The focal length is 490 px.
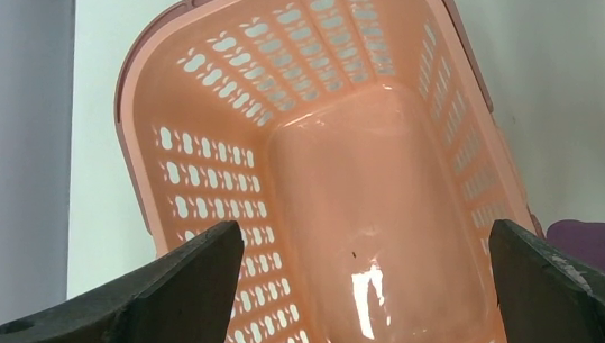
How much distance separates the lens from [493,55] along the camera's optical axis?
1.317 feet

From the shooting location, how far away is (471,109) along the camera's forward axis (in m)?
0.243

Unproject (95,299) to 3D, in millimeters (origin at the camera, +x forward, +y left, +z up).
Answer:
(93, 36, -23)

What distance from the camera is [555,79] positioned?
38.4cm

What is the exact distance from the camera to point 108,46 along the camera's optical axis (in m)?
0.512

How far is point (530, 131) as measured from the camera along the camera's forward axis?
38.6 centimetres

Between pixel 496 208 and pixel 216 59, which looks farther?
pixel 216 59

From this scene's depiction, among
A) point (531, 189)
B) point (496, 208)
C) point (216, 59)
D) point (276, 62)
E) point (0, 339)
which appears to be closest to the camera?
point (0, 339)

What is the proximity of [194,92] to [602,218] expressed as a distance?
32.4cm

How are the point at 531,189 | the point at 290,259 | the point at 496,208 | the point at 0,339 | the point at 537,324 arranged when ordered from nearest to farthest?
the point at 0,339
the point at 537,324
the point at 496,208
the point at 531,189
the point at 290,259

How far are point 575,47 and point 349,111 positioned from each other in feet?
0.660

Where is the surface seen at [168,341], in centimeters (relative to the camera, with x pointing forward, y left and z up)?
(9.9, 2.5, -3.3)

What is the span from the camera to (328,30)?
1.053ft

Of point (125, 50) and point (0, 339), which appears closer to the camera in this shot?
point (0, 339)

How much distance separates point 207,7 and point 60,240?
366 millimetres

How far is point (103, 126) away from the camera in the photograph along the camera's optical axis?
0.503 meters

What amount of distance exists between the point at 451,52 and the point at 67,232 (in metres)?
0.445

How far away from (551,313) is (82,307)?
0.289ft

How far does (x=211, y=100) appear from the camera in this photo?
0.339 m

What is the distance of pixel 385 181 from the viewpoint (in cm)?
41.3

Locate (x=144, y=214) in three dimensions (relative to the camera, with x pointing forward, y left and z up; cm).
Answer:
(28.5, 8.6, -2.4)

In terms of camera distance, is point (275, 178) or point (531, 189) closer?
point (531, 189)

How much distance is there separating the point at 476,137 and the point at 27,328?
225mm
